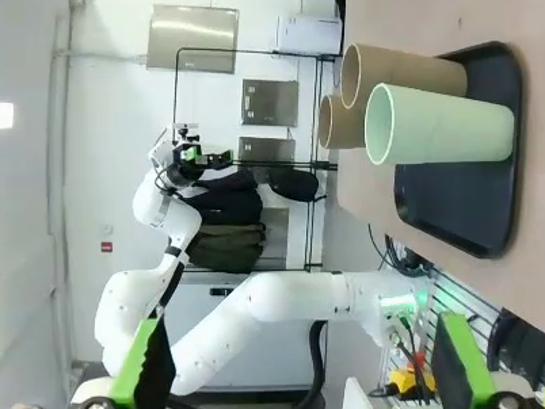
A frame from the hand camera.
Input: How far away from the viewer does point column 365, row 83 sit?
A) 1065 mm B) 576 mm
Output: B
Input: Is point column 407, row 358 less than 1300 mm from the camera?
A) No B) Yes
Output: B
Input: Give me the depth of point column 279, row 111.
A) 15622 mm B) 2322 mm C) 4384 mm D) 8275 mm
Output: C
